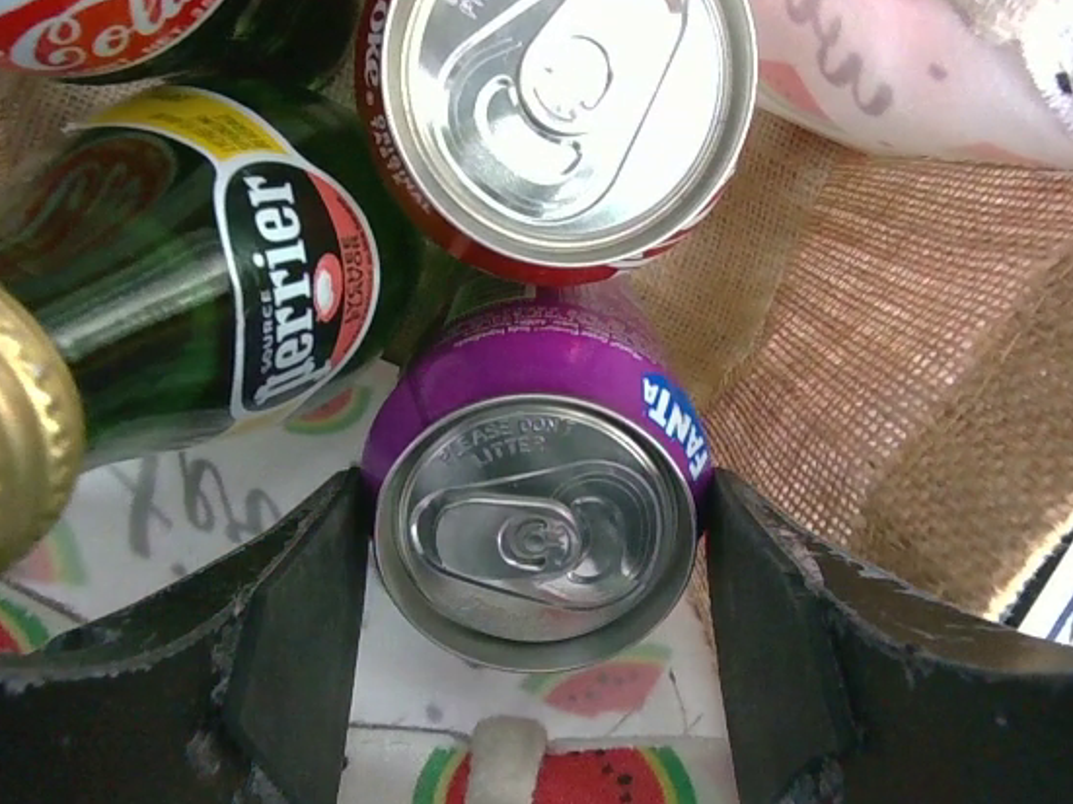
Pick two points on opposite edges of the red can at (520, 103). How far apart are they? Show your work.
True span: about 5.8 cm
Edge pixels: (359, 103), (752, 103)
Span in pixels = 752 - 359 = 393 px
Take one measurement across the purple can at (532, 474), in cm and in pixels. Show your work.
True span: about 5.9 cm
Edge pixels: (364, 472), (709, 478)
Span in pixels = sqrt((709 - 364)^2 + (478 - 472)^2) = 345 px
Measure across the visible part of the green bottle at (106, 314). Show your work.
True span: about 3.9 cm
Edge pixels: (25, 172), (181, 444)
Span in pixels = sqrt((181 - 25)^2 + (444 - 172)^2) = 314 px
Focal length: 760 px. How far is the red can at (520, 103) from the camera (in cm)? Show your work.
Distance = focal length * true span / span in pixels = 760 * 5.8 / 393 = 11.2 cm
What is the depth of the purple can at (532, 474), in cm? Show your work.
Distance = focal length * true span / span in pixels = 760 * 5.9 / 345 = 13.0 cm
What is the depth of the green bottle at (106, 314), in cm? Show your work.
Distance = focal length * true span / span in pixels = 760 * 3.9 / 314 = 9.4 cm
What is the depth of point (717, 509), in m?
0.130
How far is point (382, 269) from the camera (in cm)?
13.2
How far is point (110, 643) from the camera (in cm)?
7.2
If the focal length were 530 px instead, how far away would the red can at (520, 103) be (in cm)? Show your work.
Distance = focal length * true span / span in pixels = 530 * 5.8 / 393 = 7.8 cm
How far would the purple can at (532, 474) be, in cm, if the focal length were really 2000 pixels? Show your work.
Distance = focal length * true span / span in pixels = 2000 * 5.9 / 345 = 34.2 cm
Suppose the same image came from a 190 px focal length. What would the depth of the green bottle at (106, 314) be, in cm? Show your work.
Distance = focal length * true span / span in pixels = 190 * 3.9 / 314 = 2.4 cm
